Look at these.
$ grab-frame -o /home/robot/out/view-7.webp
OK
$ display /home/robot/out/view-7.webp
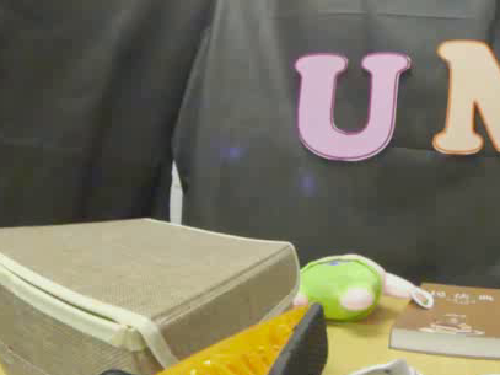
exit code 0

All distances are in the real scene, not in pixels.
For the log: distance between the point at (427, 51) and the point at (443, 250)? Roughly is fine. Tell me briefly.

About 57 cm apart.

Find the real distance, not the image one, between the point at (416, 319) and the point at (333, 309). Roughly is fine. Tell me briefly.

Looks like 12 cm.

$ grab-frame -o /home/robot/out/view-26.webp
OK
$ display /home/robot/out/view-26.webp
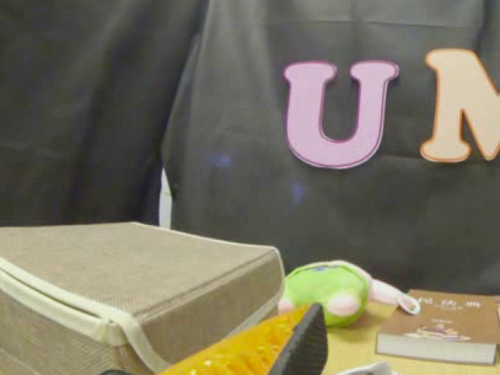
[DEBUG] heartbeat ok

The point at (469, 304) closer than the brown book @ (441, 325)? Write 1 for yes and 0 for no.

0

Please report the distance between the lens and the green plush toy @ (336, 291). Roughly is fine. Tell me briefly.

It's roughly 55 cm from the lens.

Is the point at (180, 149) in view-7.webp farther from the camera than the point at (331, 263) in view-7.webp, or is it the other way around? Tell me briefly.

The farther one is the point at (180, 149) in view-7.webp.

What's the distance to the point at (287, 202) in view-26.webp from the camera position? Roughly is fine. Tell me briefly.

It's roughly 104 cm from the lens.

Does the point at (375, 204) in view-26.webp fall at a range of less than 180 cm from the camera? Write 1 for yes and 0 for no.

1

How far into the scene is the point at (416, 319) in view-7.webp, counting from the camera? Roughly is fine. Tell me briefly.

It's roughly 50 cm from the lens.

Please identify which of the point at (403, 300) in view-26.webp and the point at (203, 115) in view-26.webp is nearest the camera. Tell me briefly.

Should be the point at (403, 300) in view-26.webp.

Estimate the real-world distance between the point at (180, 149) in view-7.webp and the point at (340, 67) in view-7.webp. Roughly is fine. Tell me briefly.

Approximately 53 cm.

